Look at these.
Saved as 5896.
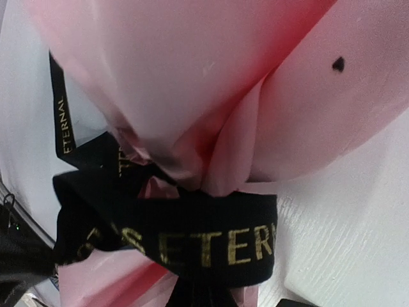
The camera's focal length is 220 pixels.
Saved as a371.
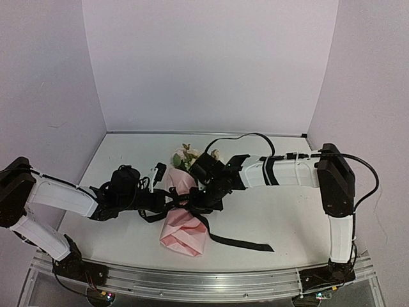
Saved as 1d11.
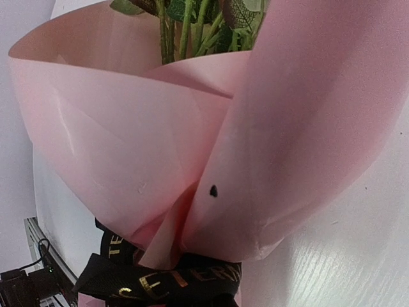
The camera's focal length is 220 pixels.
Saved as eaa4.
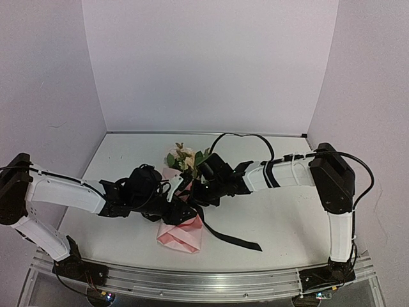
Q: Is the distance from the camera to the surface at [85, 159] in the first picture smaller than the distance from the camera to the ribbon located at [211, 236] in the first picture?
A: no
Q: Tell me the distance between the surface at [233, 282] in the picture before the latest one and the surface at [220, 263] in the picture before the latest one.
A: around 13 millimetres
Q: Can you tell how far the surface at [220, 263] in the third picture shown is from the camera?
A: around 83 millimetres
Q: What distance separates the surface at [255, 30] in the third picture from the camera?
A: around 92 millimetres
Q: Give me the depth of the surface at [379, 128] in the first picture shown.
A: around 95 millimetres
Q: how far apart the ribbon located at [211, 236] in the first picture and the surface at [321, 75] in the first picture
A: around 97 millimetres
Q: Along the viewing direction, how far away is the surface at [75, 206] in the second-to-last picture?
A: around 283 millimetres
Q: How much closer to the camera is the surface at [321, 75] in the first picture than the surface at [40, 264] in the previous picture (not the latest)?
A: 287 millimetres
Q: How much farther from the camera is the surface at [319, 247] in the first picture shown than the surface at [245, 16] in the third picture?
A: 32 millimetres
